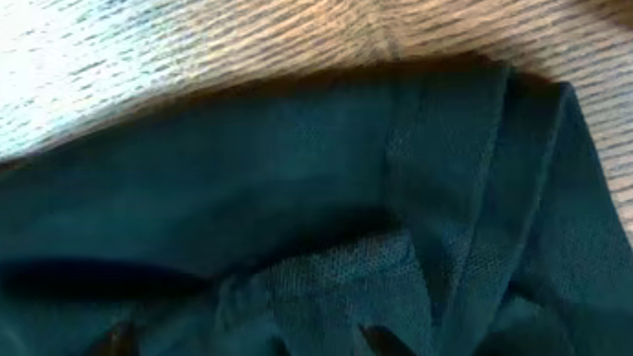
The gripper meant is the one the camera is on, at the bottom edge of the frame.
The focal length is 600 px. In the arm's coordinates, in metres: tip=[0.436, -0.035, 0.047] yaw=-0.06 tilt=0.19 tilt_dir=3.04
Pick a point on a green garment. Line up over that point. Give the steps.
Green garment: at (263, 219)
Going straight down, the gripper lands at: (303, 189)
Offset right in the picture ≈ -0.010 m
Offset up in the picture ≈ -0.011 m
Picture right, in the arm's axes = (cos(yaw), sin(yaw)) = (cos(-0.06), sin(-0.06)) = (0.998, -0.060)
Picture up, in the arm's axes = (-sin(yaw), cos(yaw)) = (0.060, 0.998)
Move = offset right × picture right + offset up × picture up = -0.010 × (0.998, -0.060) + (-0.011) × (0.060, 0.998) = (-0.011, -0.010) m
New position = tip + move = (0.436, -0.035) + (-0.011, -0.010) = (0.425, -0.045) m
Distance to move = √((-0.011)² + (-0.010)²) = 0.015 m
Lined up already (within 0.02 m)? 0.015 < 0.02, so yes
